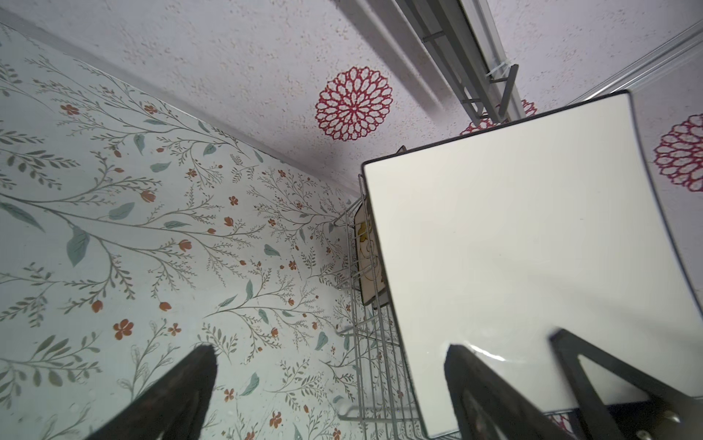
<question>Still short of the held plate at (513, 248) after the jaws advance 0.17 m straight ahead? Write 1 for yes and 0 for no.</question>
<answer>0</answer>
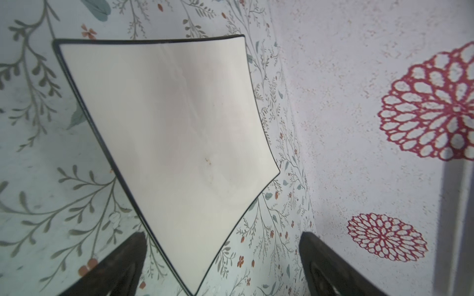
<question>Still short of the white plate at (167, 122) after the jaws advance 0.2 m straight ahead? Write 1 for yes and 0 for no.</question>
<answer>0</answer>
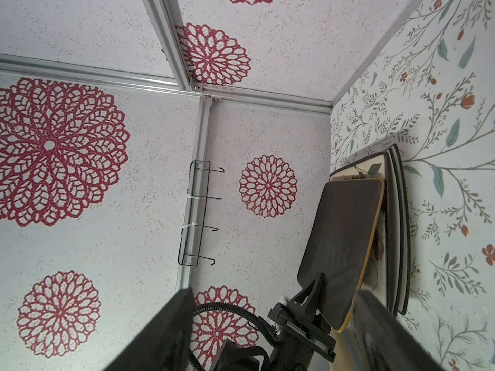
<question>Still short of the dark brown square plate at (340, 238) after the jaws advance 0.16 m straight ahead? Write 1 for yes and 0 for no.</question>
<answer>1</answer>
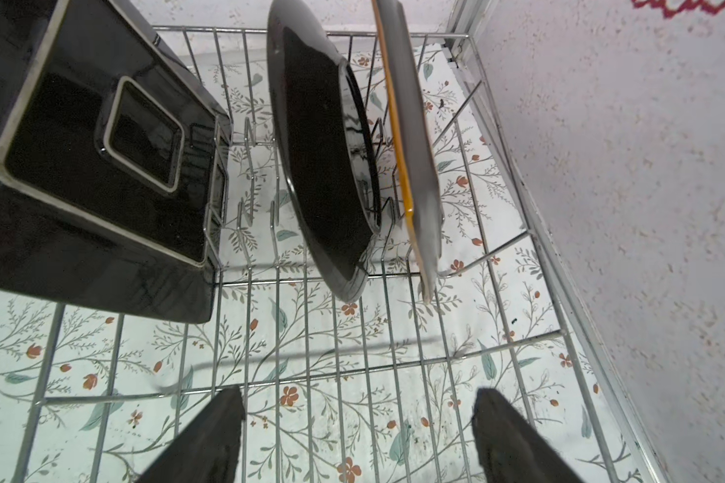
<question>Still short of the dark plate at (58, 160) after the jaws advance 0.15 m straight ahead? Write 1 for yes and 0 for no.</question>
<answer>0</answer>
